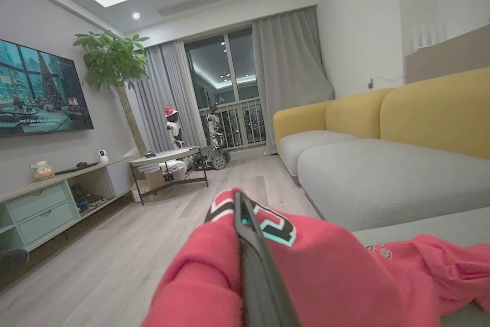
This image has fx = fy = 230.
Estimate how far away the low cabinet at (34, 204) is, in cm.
156.7
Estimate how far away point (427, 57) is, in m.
1.44
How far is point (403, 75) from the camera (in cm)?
173.2
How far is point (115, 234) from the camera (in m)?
1.75
